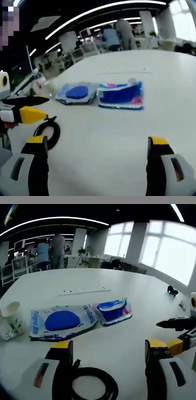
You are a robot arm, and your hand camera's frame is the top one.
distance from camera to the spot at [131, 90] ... 8.8in
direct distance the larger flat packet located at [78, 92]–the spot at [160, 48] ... 154.9in
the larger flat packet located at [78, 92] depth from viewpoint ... 13.3in
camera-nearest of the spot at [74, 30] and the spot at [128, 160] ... The spot at [128, 160]
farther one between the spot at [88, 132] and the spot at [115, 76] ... The spot at [115, 76]
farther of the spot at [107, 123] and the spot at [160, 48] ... The spot at [160, 48]
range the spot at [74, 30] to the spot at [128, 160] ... 236.1in
